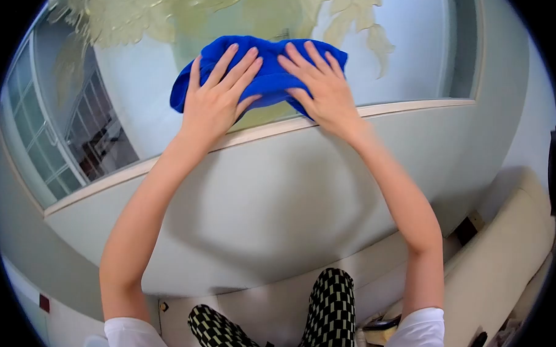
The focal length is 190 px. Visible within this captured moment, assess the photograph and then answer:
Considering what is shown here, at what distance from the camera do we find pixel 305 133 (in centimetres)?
33.0

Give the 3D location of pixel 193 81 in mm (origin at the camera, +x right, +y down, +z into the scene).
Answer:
(-117, -127, 221)

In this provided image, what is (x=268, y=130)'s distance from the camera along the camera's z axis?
31.6 cm

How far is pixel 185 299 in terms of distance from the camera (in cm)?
74.0

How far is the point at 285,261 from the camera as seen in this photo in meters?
0.713

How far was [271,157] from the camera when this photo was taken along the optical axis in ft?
1.116

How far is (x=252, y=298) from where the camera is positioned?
775 millimetres

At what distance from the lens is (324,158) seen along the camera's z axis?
37.3 centimetres

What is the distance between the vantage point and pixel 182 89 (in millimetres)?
221

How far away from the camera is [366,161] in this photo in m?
0.259

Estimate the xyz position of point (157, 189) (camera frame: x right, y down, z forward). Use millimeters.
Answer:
(-149, 20, 200)

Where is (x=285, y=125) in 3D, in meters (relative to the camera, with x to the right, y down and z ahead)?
(0.012, -0.083, 0.318)
